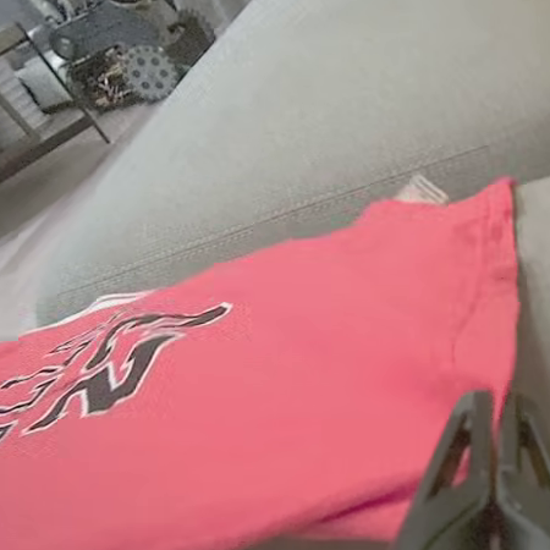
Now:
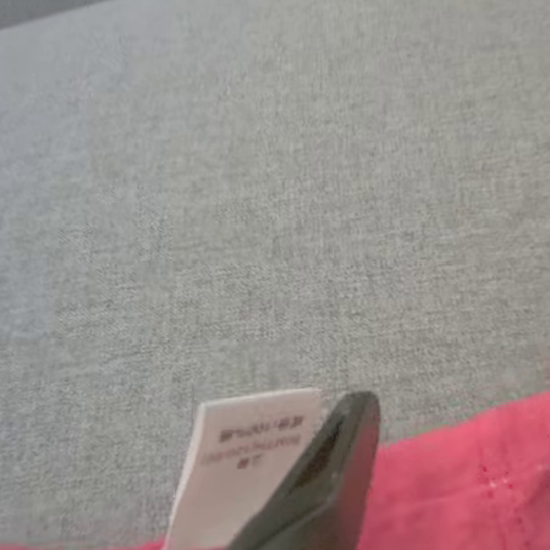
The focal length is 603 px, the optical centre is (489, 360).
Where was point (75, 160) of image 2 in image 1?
hidden
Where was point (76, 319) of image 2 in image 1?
hidden
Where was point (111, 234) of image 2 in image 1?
hidden
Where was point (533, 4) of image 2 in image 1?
out of view
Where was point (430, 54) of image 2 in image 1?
out of view
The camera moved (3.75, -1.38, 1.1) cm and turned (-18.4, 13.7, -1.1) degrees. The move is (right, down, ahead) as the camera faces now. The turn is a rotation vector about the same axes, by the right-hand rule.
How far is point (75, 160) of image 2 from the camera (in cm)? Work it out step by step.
In image 1: hidden, so can't triangulate
Estimated depth: about 19.2 cm
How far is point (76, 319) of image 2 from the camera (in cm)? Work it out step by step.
In image 1: hidden, so can't triangulate
Estimated depth: about 16.2 cm
